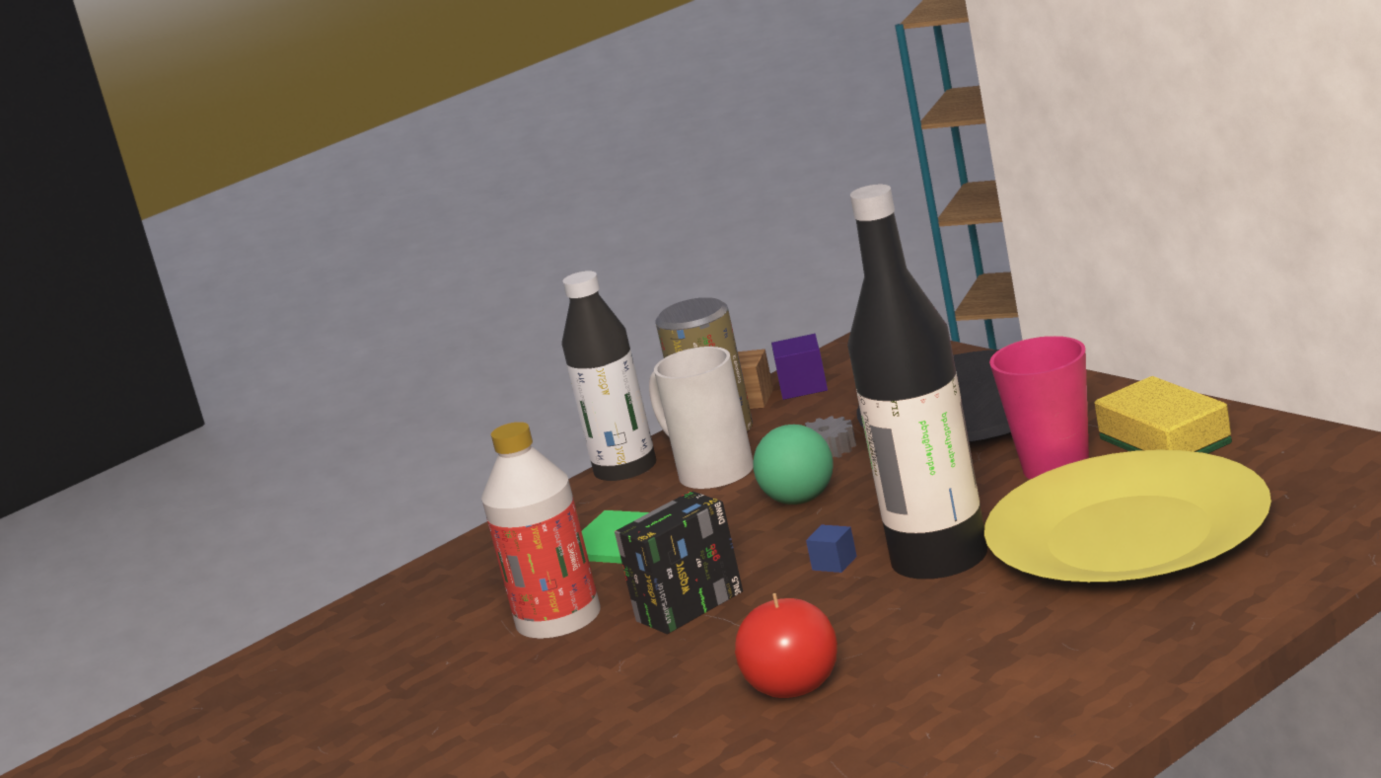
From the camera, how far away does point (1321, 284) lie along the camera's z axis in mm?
2144

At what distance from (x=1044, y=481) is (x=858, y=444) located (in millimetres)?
231

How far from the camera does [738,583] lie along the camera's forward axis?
6.045ft

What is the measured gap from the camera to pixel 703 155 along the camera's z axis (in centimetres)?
585.2

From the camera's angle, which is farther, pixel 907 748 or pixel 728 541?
pixel 728 541

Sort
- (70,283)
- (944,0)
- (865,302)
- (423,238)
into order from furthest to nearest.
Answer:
1. (423,238)
2. (70,283)
3. (944,0)
4. (865,302)

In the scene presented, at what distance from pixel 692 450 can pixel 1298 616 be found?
585 millimetres

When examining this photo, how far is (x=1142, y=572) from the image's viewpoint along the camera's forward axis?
171.9cm

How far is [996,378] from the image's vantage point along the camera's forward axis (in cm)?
189.6

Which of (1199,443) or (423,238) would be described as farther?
(423,238)

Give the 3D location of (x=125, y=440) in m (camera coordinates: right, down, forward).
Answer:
(-1.124, 0.103, 4.705)

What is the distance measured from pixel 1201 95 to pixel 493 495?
79.3 centimetres

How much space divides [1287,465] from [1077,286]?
0.569 metres

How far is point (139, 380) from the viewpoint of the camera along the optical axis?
4.702 metres

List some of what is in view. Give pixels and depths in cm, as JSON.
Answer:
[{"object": "sponge", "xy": [1162, 419], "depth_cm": 189.4}, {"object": "mug", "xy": [701, 417], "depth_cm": 201.7}]

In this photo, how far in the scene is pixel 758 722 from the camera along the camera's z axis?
1659 millimetres

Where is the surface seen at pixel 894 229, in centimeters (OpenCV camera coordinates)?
(14.9, -11.6, 172.7)

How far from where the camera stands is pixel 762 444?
1956 mm
